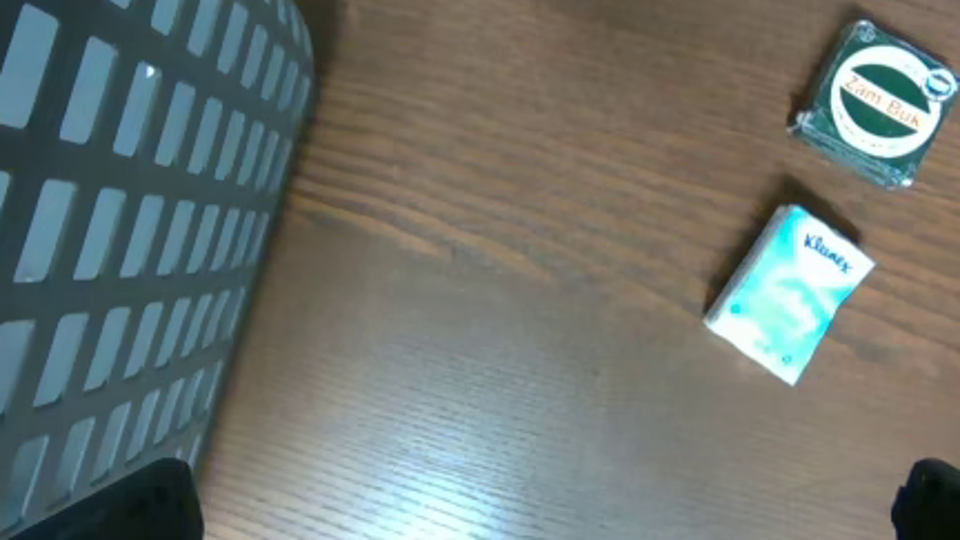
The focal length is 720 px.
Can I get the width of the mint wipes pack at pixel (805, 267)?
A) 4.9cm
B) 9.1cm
A) 4.9cm
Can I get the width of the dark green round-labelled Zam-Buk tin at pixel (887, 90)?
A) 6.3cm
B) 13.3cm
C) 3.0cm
A) 6.3cm
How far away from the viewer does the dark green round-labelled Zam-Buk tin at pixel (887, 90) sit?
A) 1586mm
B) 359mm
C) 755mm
B) 359mm
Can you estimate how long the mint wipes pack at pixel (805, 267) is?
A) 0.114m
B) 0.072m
B) 0.072m
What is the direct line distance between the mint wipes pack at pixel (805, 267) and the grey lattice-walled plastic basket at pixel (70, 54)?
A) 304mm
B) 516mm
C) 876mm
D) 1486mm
A) 304mm
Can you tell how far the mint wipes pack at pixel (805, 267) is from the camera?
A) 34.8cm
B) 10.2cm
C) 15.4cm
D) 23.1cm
A) 34.8cm
